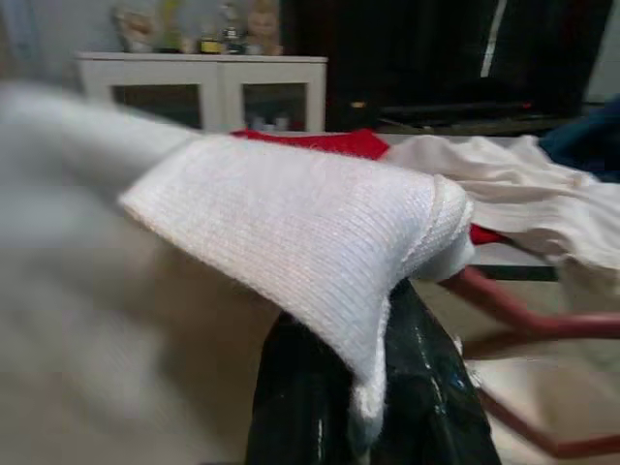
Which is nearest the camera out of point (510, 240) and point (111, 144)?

point (111, 144)

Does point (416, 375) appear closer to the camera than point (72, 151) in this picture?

yes

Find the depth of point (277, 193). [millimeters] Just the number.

62

